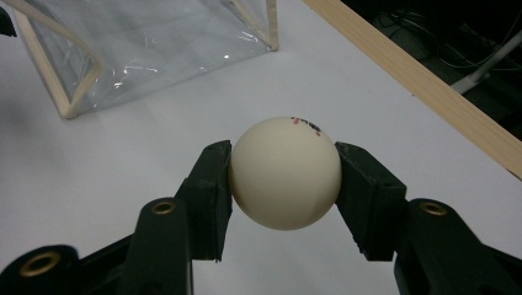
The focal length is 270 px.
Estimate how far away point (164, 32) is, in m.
0.331
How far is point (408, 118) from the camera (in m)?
0.307
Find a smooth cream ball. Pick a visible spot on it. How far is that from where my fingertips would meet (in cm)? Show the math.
Where the fingertips would meet: at (281, 162), depth ≈ 11.2 cm
Smooth cream ball: at (285, 175), depth ≈ 7.7 cm
Forward = object depth − fingertip depth = 7.7 − 11.2 = -3.5 cm
Right of the fingertips ≈ -0.2 cm
Down from the fingertips ≈ 0.1 cm
Distance = √(forward² + right² + down²) = √((-3.5)² + (-0.2)² + 0.1²) = 3.5 cm
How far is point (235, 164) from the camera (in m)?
0.085
